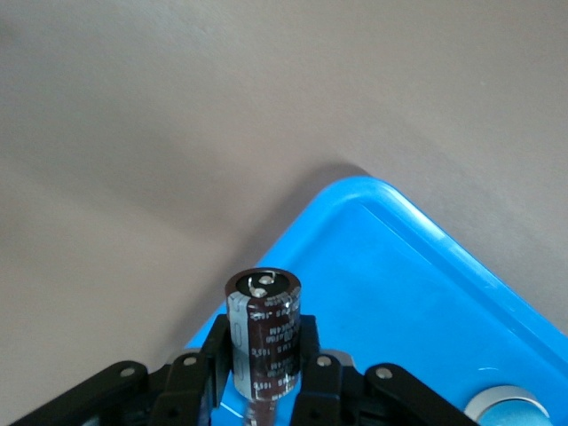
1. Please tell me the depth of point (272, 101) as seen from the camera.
9 inches
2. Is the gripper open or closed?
Closed around an object
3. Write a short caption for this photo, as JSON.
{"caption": "A robot gripper holding a cylindrical component over a blue tray"}
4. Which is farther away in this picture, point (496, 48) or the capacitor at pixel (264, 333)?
point (496, 48)
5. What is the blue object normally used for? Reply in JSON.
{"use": "holding or carrying items"}
